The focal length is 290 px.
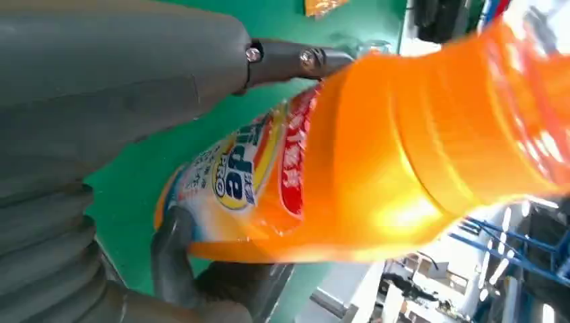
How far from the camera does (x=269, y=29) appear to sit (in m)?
0.366

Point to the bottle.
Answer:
(376, 155)

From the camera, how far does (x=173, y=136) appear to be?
30.0 centimetres

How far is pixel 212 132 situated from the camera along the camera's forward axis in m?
0.341
